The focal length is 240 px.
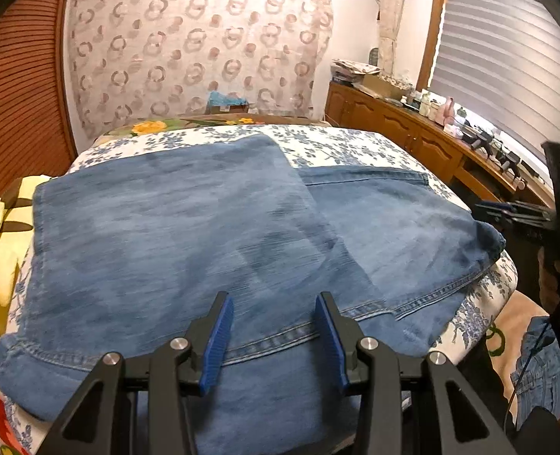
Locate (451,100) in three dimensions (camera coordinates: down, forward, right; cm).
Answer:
(-89.4, 114.0, 118.9)

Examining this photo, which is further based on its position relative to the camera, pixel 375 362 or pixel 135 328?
pixel 135 328

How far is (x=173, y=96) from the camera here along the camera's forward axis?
1.625 meters

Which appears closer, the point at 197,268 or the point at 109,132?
the point at 197,268

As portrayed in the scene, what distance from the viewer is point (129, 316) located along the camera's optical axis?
11.8 centimetres

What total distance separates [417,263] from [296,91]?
2.151 meters

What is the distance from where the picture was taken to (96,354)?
0.298 ft

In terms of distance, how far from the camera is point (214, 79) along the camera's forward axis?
5.448ft

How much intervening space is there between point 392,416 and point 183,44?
7.065 feet

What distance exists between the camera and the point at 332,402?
3.36 inches

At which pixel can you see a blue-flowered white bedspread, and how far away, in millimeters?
[339, 144], 426 millimeters

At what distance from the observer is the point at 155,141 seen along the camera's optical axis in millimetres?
345

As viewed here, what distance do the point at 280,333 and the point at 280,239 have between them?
0.072 meters

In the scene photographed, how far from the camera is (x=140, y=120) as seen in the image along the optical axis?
63.91 inches

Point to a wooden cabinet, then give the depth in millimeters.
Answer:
[412,132], 1305 millimeters

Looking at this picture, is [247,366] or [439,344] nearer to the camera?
[247,366]

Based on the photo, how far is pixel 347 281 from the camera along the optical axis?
14.6 cm

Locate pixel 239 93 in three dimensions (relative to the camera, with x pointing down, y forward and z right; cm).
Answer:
(-118.3, 181.8, -34.9)

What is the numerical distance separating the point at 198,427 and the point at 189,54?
213.0 centimetres
